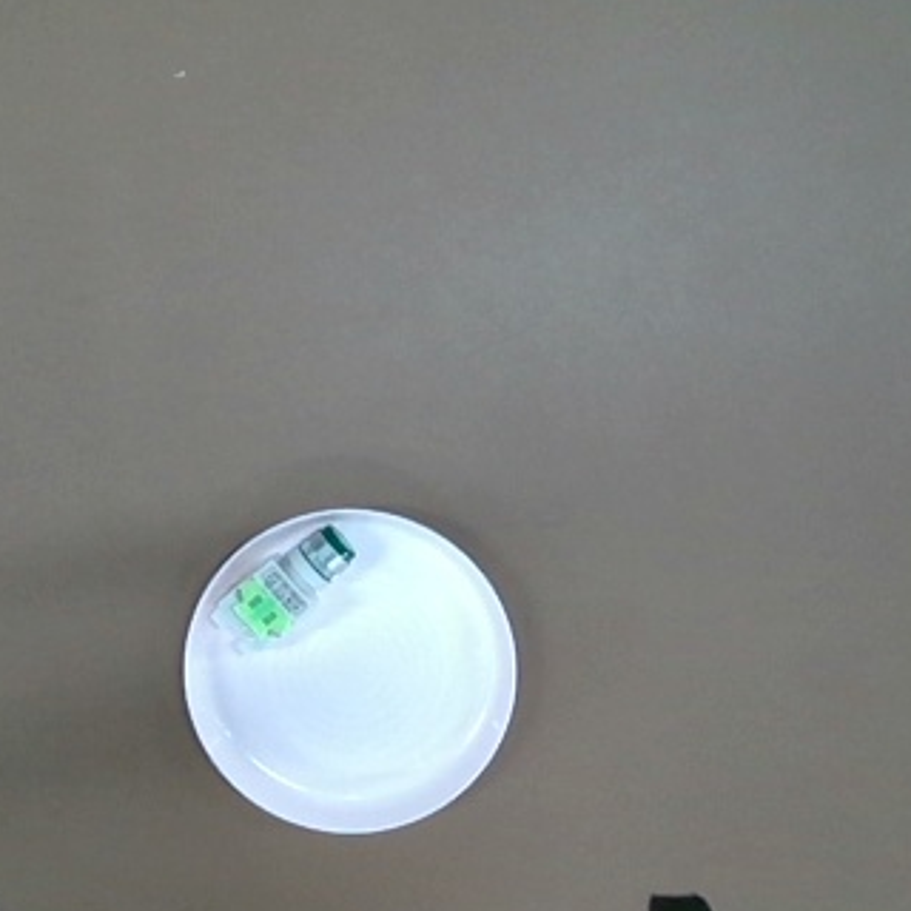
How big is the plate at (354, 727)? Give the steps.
Actual size ≈ 18.4 cm
Opposite edges: (186, 671), (516, 671)
Size in the image = 516 - 186 = 330 px
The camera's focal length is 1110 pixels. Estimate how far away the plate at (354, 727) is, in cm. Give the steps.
Distance from the camera = focal length · actual size / size in the image = 1110 · 18.4 / 330 = 61.9 cm
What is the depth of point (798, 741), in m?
0.632
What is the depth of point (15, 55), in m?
0.589
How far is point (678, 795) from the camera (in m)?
0.637
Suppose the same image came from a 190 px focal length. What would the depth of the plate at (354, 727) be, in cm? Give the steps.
Distance from the camera = focal length · actual size / size in the image = 190 · 18.4 / 330 = 10.6 cm
